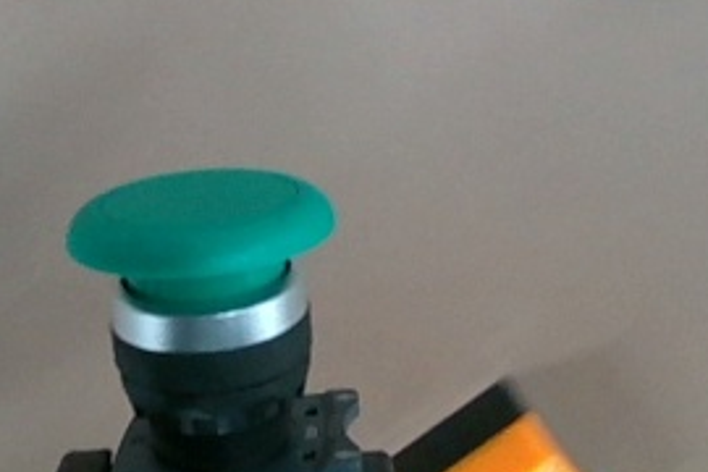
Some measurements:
width (the green cap located at [200, 242]): 3.5 cm.
